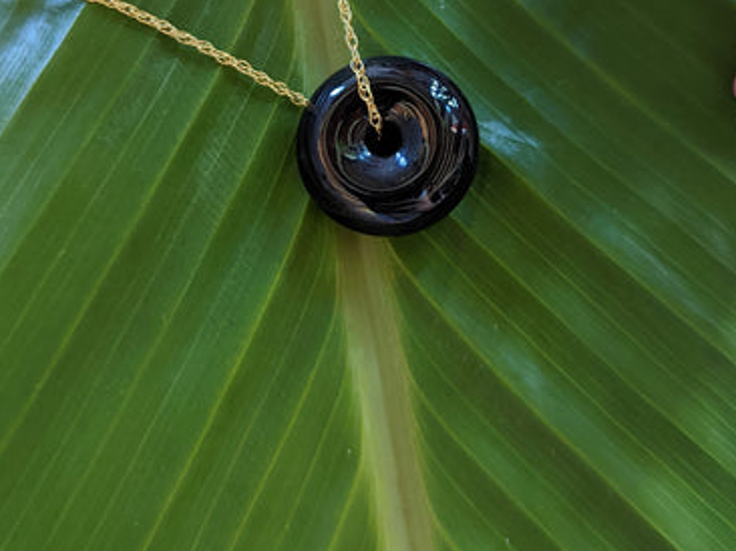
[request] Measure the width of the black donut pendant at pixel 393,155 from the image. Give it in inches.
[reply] 0.8
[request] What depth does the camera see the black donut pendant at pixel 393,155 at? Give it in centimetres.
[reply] 18.4
